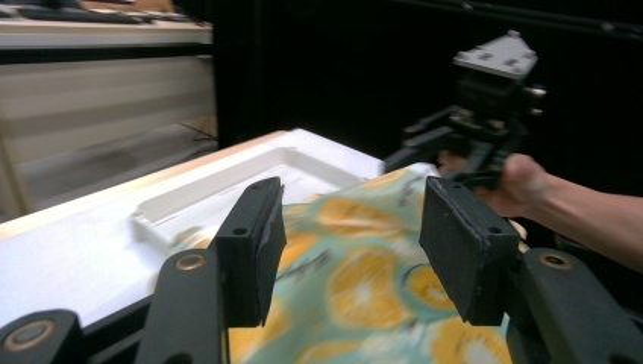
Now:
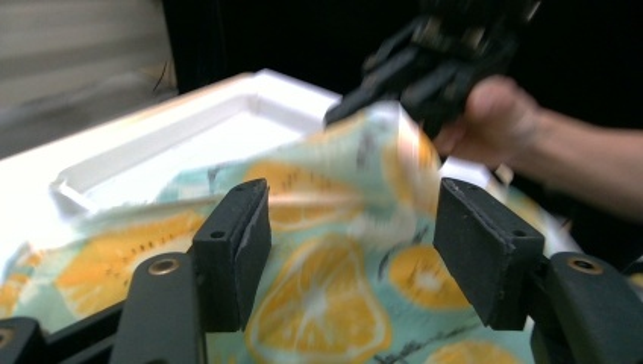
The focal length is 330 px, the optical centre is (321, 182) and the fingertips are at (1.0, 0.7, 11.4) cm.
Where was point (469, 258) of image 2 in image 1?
[450, 255]
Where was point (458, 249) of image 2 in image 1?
[441, 246]
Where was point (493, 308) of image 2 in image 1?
[471, 304]
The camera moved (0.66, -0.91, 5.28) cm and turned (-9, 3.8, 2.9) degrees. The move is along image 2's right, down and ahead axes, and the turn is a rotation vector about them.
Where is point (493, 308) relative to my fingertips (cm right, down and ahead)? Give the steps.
In image 1: (471, 304)
Lens distortion: small
Without the rotation = (471, 304) rotated by (9, -3.8, -2.9) degrees = (444, 239)
Parallax in y = 239 - 308 = -69 px
Pixels from centre = 239 - 182 = 57 px
Depth = (focal length * move down - pixels from centre * move ahead) / parallax = (330 * (-0.91) - 57 * 5.28) / (-69) = (-300.3 - 300.96) / (-69) = -601.26 / (-69) = 8.7 cm
Right of the camera = (x - centre x) * depth / focal length = (493 - 321) * 8.7 / 330 = 4.5 cm
Down from the camera = (y - centre y) * depth / focal length = (308 - 182) * 8.7 / 330 = 3.3 cm
From the fingertips = (right, down, depth) - fingertips = (4.5, 3.3, 8.7) - (1.0, 0.7, 11.4) = (3.5, 2.6, -2.7) cm
Is that point where the fingertips would close? maybe
